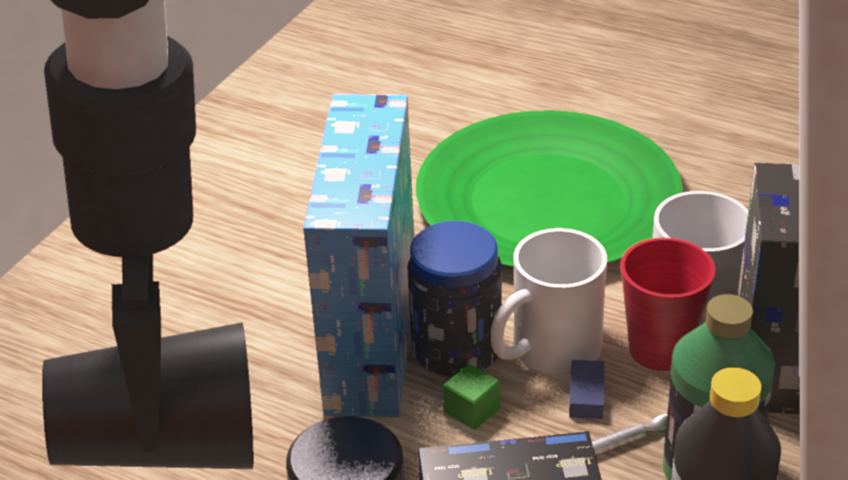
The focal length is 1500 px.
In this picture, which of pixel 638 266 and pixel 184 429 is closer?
pixel 184 429

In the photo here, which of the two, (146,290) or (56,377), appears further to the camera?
(56,377)

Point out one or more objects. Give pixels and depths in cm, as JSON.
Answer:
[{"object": "mug", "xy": [553, 309], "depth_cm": 114.8}, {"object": "box", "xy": [361, 254], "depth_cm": 105.8}]

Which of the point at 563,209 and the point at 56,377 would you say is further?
the point at 563,209

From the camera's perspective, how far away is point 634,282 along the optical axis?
1.189m

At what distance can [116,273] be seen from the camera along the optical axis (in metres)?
1.307

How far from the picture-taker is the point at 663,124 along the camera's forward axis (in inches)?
57.34

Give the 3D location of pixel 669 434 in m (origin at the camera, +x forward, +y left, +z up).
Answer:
(1.075, -0.176, -0.139)

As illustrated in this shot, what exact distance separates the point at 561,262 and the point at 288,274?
0.806 ft

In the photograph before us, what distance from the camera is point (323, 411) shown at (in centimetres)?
116.0

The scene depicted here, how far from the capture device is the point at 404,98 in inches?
46.09

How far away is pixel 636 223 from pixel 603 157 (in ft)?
0.351

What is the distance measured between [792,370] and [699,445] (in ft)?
0.681

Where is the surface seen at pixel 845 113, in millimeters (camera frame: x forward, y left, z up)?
(671, -188, 57)

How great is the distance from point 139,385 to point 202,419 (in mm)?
63

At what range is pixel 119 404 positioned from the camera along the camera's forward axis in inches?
30.97

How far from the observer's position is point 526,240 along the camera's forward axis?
117.9cm

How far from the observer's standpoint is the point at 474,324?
1.153 m
